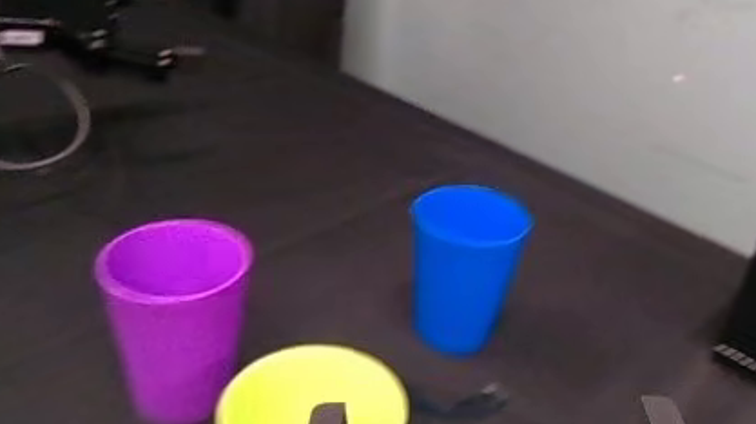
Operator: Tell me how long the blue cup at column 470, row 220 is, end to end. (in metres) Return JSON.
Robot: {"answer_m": 0.093}
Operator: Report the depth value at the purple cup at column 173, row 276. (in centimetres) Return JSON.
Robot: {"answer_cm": 34.8}
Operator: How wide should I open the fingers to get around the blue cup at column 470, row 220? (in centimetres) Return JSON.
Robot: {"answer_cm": 5.4}
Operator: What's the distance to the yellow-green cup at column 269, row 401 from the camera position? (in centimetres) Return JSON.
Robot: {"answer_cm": 26.5}
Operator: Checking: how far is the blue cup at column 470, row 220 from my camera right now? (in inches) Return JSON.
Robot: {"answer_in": 16.6}
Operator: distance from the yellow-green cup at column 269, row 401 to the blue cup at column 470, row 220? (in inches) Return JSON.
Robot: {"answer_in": 7.4}
